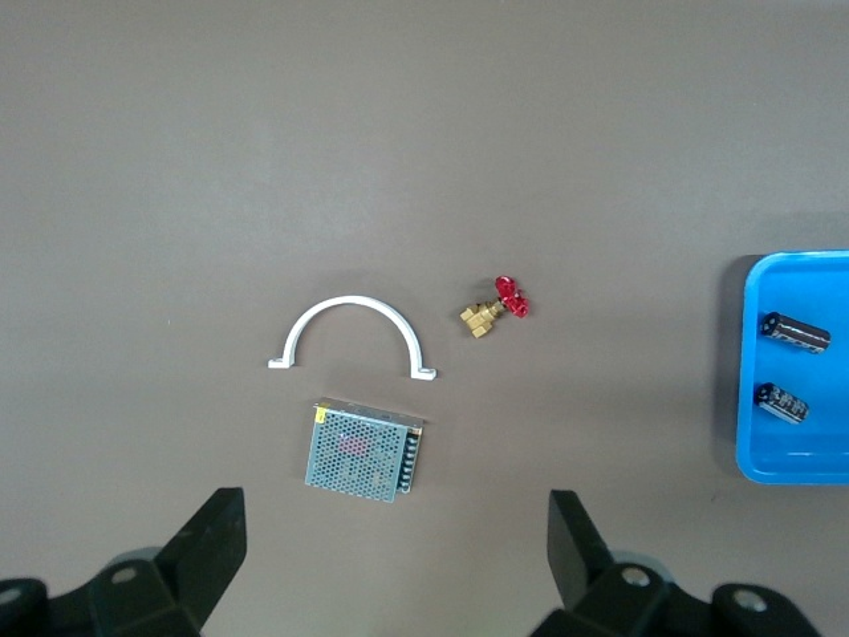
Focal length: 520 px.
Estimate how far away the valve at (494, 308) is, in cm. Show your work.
True size ~ 7.2 cm
Endpoints: (468, 326), (521, 290)
Size in pixels = sqrt((521 - 468)**2 + (326 - 290)**2) = 64 px
Distance from the camera = focal length * true size / size in pixels = 520 * 7.2 / 64 = 58.5 cm
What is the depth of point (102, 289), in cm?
63.8
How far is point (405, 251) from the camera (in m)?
0.607
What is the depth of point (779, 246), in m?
0.577
